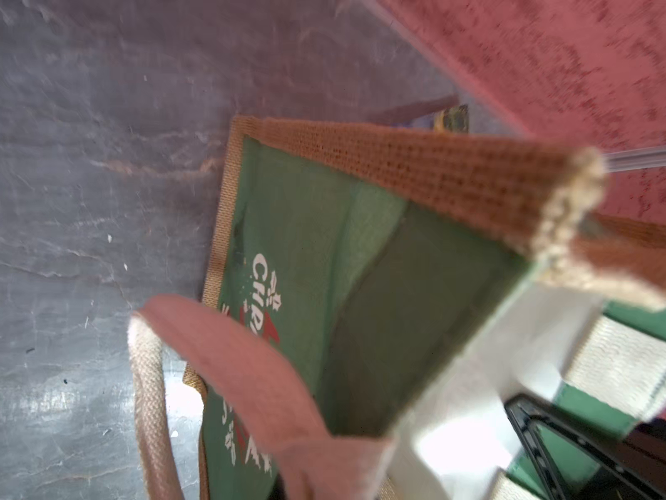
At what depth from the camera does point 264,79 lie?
327 millimetres

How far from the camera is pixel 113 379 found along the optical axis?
269 mm

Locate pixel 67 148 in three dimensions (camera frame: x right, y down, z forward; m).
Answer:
(-0.237, -0.084, 0.237)

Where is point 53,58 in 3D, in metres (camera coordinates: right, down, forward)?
(-0.241, -0.154, 0.228)

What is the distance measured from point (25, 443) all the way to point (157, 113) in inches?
12.17

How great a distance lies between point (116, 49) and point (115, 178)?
11.2cm

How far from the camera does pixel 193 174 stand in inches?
11.58

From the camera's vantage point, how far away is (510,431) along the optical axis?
0.187 meters

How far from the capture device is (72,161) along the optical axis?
0.788ft

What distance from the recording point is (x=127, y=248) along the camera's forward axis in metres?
0.267

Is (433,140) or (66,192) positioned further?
(66,192)

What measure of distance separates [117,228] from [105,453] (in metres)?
0.210

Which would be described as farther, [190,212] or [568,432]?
[190,212]

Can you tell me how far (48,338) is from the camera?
240mm

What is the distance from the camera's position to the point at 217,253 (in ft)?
0.998

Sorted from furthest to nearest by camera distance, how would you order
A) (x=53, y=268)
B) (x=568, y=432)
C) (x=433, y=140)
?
(x=53, y=268) → (x=568, y=432) → (x=433, y=140)

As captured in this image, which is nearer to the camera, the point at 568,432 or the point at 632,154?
the point at 568,432

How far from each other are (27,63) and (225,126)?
0.528 ft

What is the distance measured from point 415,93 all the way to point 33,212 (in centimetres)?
49.7

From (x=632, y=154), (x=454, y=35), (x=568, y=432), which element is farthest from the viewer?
(x=632, y=154)

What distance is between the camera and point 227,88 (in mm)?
306

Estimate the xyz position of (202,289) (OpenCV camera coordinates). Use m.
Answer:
(-0.146, 0.042, 0.307)

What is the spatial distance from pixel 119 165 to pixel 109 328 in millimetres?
148
